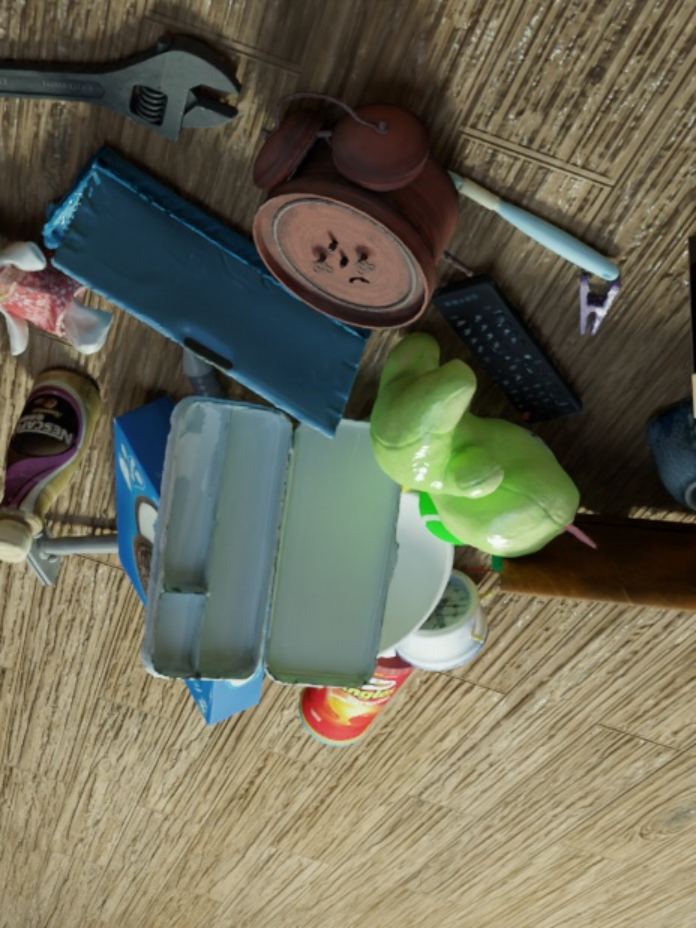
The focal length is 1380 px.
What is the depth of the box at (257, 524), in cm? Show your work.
Edge pixels: (275, 410), (275, 680)
Actual span across the view ≈ 19.9 cm
Span in the image = 680 − 410 = 270 px
Distance = focal length × actual span / span in the image = 1380 × 19.9 / 270 = 101.7 cm
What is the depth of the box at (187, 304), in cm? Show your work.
Edge pixels: (64, 194), (353, 383)
Actual span across the view ≈ 23.7 cm
Span in the image = √((353 − 64)² + (383 − 194)²) = 345 px
Distance = focal length × actual span / span in the image = 1380 × 23.7 / 345 = 94.8 cm
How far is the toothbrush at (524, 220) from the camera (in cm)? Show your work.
Edge pixels: (451, 176), (618, 277)
Actual span across the view ≈ 12.3 cm
Span in the image = √((618 − 451)² + (277 − 176)²) = 195 px
Distance = focal length × actual span / span in the image = 1380 × 12.3 / 195 = 87.0 cm
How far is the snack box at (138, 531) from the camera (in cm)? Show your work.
Edge pixels: (123, 414), (225, 720)
Actual span across the view ≈ 27.4 cm
Span in the image = √((225 − 123)² + (720 − 414)²) = 323 px
Distance = focal length × actual span / span in the image = 1380 × 27.4 / 323 = 117.1 cm
